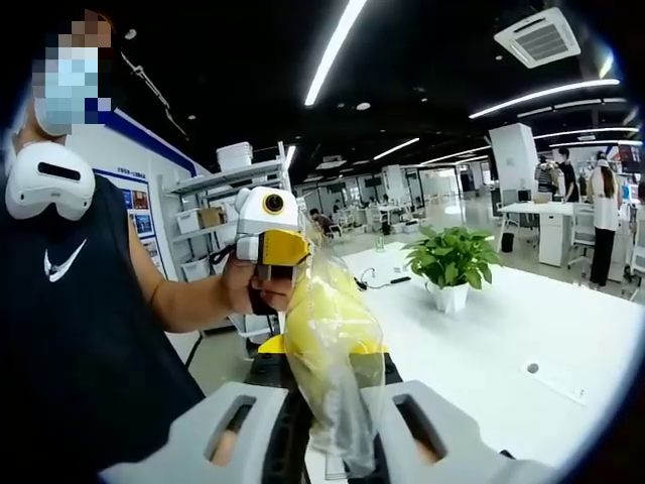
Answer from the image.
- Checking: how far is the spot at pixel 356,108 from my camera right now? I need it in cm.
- around 301.0 cm
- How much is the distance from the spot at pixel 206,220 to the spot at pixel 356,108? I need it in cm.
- around 282.3 cm
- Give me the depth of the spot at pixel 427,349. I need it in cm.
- around 54.7 cm
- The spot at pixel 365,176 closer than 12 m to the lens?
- yes
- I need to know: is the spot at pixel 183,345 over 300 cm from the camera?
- no
